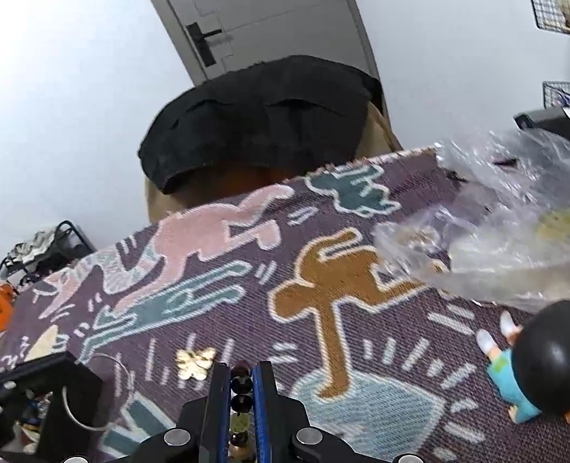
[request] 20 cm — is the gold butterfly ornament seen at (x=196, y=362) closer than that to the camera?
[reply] no
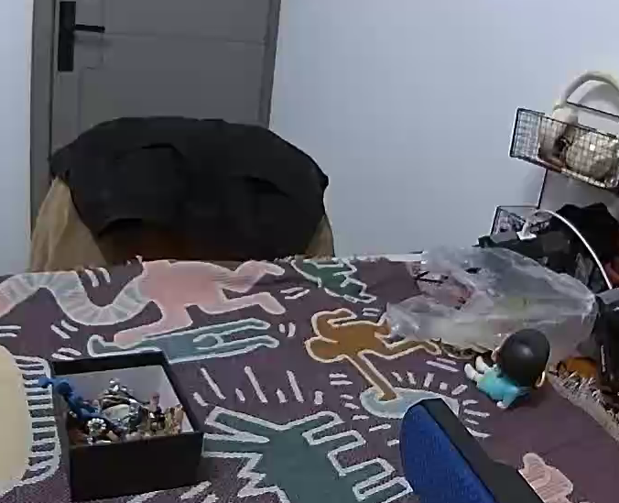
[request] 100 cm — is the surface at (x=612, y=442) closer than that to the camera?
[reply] yes
